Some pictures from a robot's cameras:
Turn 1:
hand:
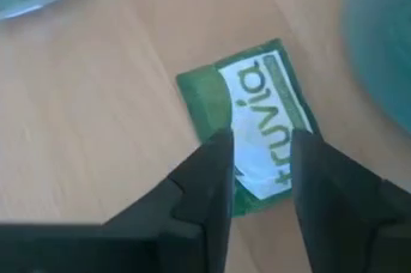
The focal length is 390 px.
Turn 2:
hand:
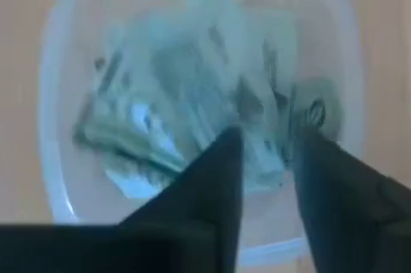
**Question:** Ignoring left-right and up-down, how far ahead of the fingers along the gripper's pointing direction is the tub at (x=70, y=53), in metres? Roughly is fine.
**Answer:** 0.05m

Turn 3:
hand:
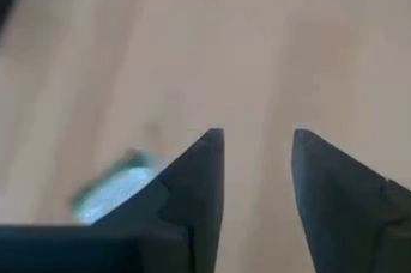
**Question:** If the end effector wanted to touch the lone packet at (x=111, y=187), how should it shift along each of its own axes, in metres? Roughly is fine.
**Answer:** Left 0.07m; down 0.07m; forward 0.08m

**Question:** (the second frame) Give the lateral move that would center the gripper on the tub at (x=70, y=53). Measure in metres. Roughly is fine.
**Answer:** Left 0.07m

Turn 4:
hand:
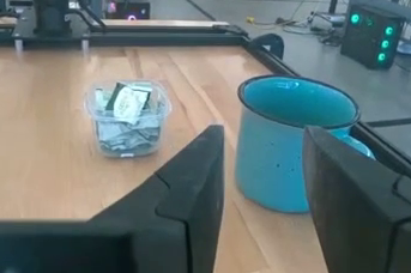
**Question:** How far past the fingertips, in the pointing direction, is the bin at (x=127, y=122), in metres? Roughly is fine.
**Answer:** 0.26m

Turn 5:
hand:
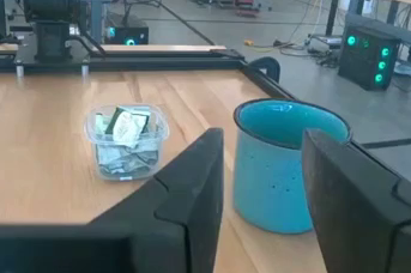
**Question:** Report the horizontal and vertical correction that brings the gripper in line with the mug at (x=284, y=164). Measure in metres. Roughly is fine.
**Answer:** Right 0.04m; down 0.12m

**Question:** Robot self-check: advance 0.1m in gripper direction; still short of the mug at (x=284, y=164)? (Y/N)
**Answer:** Y

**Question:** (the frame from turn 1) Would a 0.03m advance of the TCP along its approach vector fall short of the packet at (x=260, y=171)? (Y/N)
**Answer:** N

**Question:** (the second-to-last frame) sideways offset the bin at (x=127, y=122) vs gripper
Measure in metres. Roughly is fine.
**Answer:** Left 0.11m

